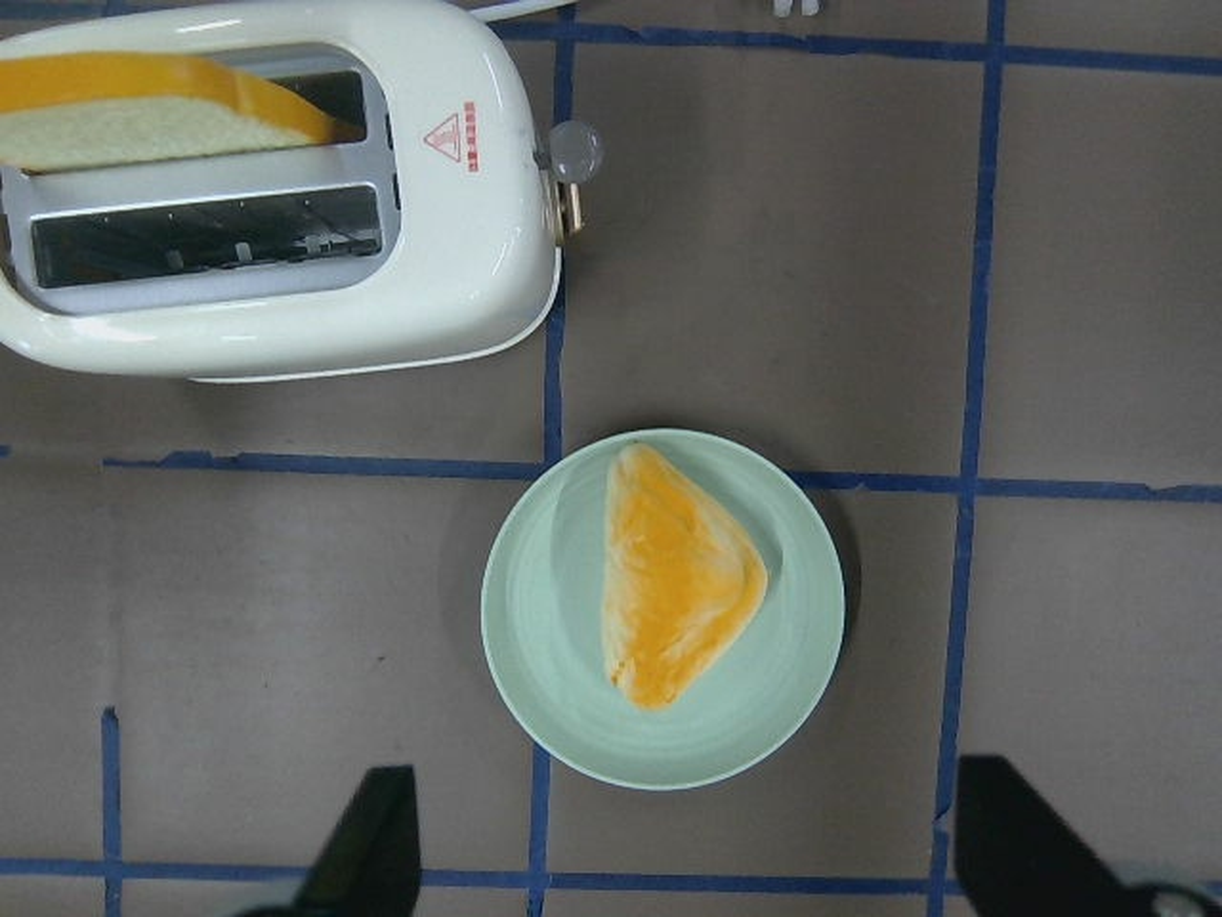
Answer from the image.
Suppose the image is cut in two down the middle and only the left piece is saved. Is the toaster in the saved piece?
yes
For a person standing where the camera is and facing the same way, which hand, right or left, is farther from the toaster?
right
